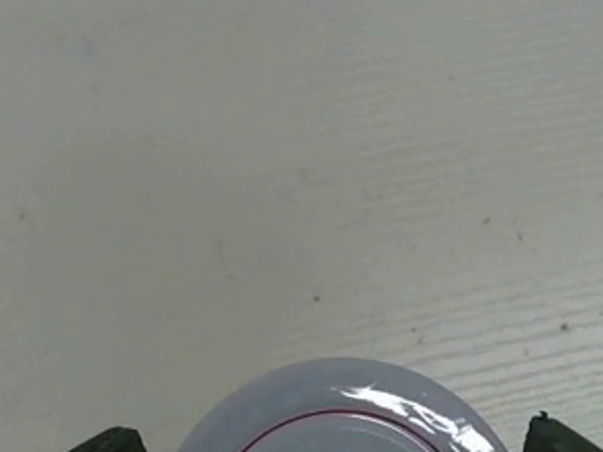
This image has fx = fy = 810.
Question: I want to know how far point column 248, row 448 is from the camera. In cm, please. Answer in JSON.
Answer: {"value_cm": 12.4}

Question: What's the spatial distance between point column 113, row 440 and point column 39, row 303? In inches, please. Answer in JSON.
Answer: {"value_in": 4.6}

